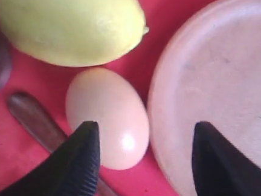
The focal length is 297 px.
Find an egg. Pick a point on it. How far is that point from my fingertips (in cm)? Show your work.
Where the fingertips would meet: at (148, 143), depth ≈ 12.0 cm
Egg: at (108, 117), depth ≈ 14.7 cm
Ahead = object depth - fingertip depth = 14.7 - 12.0 = 2.7 cm
Right of the fingertips ≈ -1.9 cm
Down from the fingertips ≈ -0.5 cm
Straight-line distance = √(ahead² + right² + down²) = √(2.7² + (-1.9)² + (-0.5)²) = 3.3 cm
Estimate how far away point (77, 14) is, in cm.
13.2
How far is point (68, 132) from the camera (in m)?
0.18
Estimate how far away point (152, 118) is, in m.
0.17
